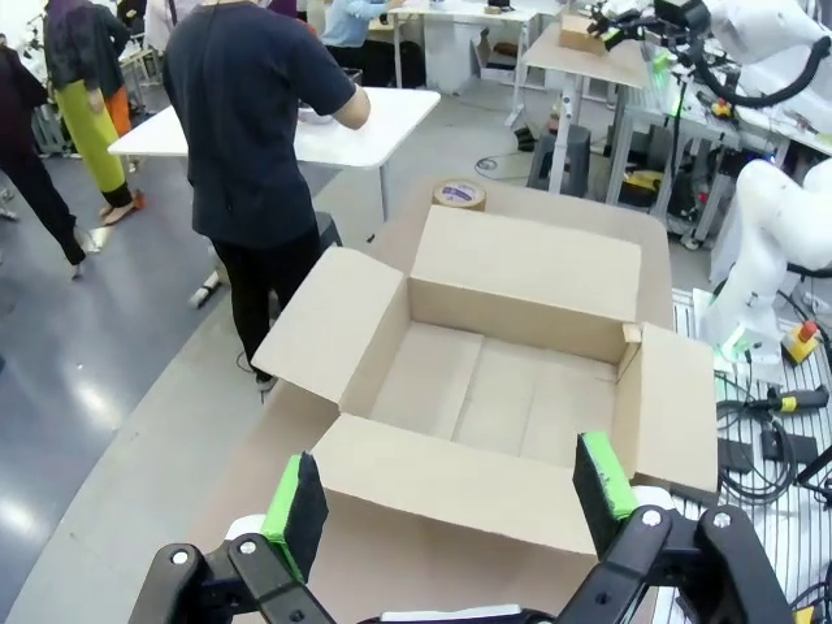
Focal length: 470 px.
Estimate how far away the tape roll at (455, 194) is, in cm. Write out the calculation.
Physical size ~ 10.6 cm
Opposite edges: (435, 190), (485, 197)
Size in pixels = sqrt((485 - 435)**2 + (197 - 190)**2) = 50 px
Depth = focal length * physical size / size in pixels = 470 * 10.6 / 50 = 99.6 cm
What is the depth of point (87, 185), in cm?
308.3
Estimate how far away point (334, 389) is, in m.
0.555
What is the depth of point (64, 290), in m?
2.211
